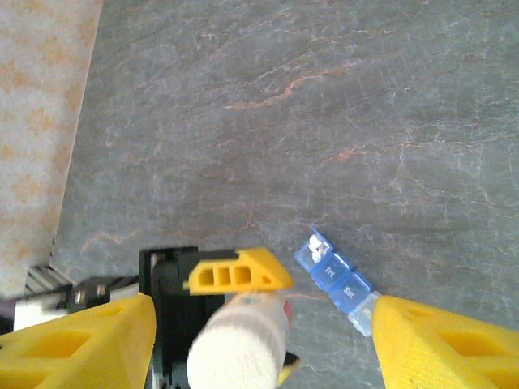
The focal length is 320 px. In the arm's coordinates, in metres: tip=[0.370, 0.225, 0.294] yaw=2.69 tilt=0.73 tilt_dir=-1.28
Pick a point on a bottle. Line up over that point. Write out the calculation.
Bottle: pixel (238, 352)
Spot straight below the gripper: (400, 238)
Offset right in the image ≈ -0.033 m
Offset up in the image ≈ -0.033 m
Image right, in the arm's axes = (cos(yaw), sin(yaw)) = (cos(2.69), sin(2.69)) = (-0.900, 0.436)
Image up, in the arm's axes = (-sin(yaw), cos(yaw)) = (-0.436, -0.900)
Move = offset right * image right + offset up * image up = -0.033 * (-0.900, 0.436) + (-0.033) * (-0.436, -0.900) = (0.044, 0.015) m
Goal = tip + move = (0.370, 0.225) + (0.044, 0.015) = (0.414, 0.240) m
Length of the move = sqrt(0.044^2 + 0.015^2) = 0.046 m
Lined up before moving (within 0.02 m)? 0.046 >= 0.02, so no
